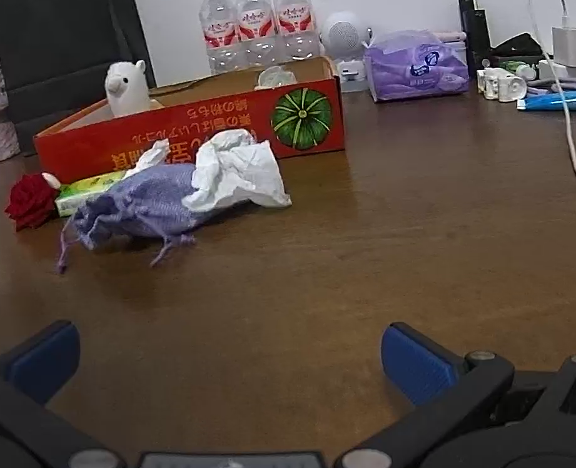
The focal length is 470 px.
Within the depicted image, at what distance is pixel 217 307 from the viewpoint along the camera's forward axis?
0.780ft

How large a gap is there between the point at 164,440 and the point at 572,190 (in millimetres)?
301

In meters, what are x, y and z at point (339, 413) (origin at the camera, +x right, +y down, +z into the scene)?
(0.020, 0.066, 0.163)

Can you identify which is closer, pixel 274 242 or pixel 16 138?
pixel 274 242

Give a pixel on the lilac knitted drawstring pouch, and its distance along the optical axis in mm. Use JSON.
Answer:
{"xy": [143, 213], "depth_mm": 302}

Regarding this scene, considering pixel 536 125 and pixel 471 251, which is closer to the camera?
pixel 471 251

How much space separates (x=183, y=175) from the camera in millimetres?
330

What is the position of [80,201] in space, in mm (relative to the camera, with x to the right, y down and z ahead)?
(-185, -29, 388)

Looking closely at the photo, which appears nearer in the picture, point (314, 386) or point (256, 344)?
point (314, 386)

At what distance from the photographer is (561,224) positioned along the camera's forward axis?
0.251m

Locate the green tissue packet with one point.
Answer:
(87,194)

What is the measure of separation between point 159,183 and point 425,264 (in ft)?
0.616

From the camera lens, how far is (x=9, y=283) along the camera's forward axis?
0.963ft

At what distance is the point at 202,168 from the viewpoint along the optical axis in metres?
0.331

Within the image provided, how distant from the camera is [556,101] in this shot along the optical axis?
0.460m

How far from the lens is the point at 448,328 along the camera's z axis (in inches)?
7.63

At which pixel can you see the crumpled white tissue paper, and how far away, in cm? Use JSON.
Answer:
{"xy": [241, 172], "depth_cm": 33.6}

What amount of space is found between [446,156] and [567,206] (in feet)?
0.440

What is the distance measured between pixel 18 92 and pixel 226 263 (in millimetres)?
650

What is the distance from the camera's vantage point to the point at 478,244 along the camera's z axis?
25.0cm
